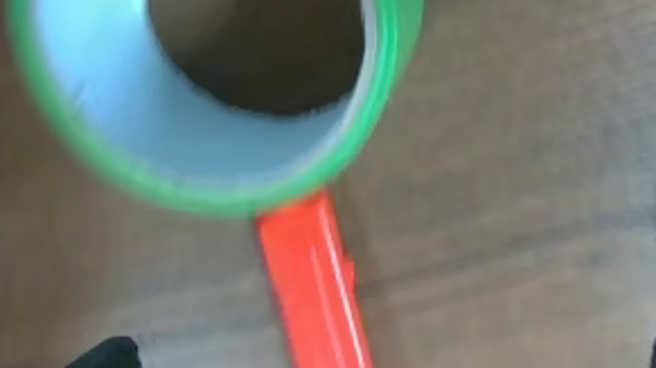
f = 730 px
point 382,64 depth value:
156 millimeters.
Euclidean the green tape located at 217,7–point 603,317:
149 millimeters.
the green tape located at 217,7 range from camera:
213 millimeters.
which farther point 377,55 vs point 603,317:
Point 603,317.
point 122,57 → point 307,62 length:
51 millimeters.
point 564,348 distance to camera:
231 millimeters.
